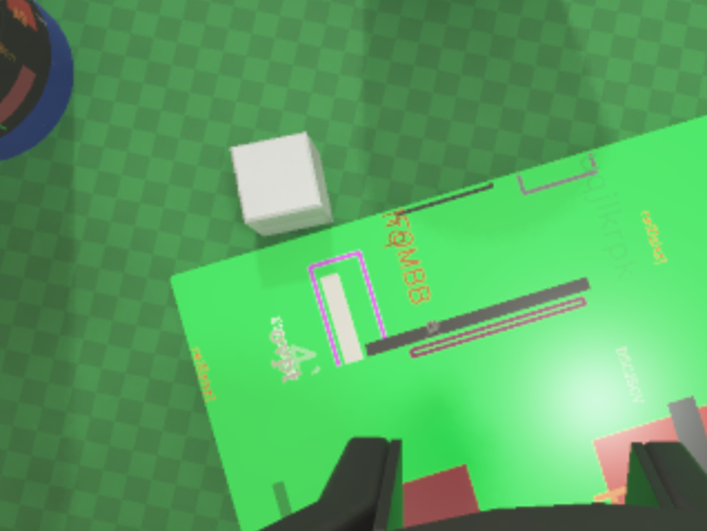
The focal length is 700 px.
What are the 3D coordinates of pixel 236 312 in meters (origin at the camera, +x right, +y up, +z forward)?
(-0.039, -0.017, 0.251)

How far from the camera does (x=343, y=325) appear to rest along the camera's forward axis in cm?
24.5

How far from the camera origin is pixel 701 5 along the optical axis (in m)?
0.254

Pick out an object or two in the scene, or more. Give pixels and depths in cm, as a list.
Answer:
- block (281, 185): 23.8 cm
- book (530, 341): 23.6 cm

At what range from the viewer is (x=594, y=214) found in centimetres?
23.9

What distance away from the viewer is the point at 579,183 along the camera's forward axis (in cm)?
24.2

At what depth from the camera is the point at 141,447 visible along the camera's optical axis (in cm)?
25.8

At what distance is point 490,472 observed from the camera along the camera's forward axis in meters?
0.231

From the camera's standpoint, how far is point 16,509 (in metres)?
0.260

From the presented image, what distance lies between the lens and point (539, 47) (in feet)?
0.853
